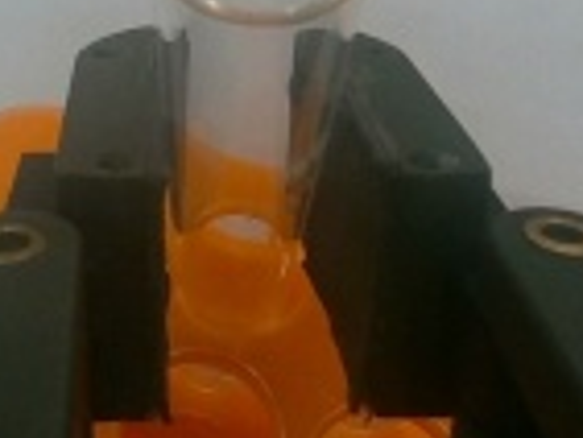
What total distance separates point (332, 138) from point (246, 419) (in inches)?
1.59

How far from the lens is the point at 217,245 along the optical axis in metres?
0.095

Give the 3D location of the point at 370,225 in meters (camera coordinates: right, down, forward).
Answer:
(0.007, 0.000, 0.081)

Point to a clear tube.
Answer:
(258, 35)

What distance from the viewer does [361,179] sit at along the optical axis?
8.2 centimetres

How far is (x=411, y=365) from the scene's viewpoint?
0.085 meters

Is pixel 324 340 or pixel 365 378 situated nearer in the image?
pixel 365 378

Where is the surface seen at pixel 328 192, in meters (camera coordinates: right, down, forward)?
(0.003, -0.003, 0.090)

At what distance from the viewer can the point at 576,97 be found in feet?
0.656

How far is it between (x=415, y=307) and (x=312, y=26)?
28mm

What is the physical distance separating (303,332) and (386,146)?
0.121 feet

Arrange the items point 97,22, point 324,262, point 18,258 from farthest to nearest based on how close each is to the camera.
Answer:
1. point 97,22
2. point 324,262
3. point 18,258

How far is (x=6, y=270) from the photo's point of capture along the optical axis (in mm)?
68

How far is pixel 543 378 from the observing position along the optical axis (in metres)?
0.066

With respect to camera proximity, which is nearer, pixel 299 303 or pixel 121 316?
pixel 121 316

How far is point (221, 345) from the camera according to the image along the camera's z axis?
10.7cm

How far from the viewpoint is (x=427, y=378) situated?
8.6cm

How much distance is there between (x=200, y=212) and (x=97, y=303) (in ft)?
0.056
